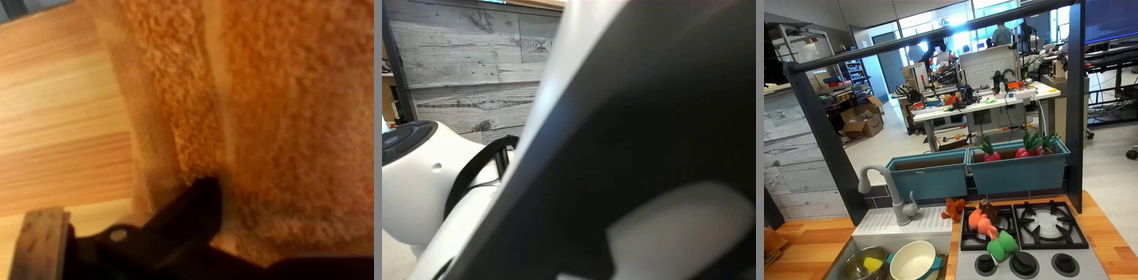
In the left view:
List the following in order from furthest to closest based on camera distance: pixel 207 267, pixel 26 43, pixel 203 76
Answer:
pixel 26 43 > pixel 203 76 > pixel 207 267

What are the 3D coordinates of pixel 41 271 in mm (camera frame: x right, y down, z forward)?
(-31, 29, 91)

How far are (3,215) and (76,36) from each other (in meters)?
0.101

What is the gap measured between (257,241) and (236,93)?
0.057 metres

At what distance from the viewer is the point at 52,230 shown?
0.104 meters

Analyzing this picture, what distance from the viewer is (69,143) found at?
157 millimetres

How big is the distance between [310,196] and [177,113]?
5.1cm

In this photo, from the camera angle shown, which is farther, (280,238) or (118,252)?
(280,238)

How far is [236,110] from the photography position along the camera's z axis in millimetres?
117

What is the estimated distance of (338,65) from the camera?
0.099 metres

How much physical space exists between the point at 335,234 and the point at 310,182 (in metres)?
0.022

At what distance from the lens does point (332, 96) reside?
10.3 cm

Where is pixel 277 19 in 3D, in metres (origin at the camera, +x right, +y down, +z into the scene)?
(0.024, -0.032, 0.098)

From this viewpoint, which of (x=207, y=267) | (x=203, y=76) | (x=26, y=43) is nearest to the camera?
(x=207, y=267)

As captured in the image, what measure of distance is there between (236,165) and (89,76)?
59 millimetres

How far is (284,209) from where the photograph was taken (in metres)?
0.126

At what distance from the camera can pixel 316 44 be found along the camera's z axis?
0.097 m

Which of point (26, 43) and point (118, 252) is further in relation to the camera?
point (26, 43)

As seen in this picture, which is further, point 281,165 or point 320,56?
point 281,165

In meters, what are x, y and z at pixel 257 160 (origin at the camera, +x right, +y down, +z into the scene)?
(0.023, 0.007, 0.122)

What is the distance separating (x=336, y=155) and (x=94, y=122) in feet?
0.290

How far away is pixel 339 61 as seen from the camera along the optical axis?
9.8cm

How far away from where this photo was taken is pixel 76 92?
14.3 cm
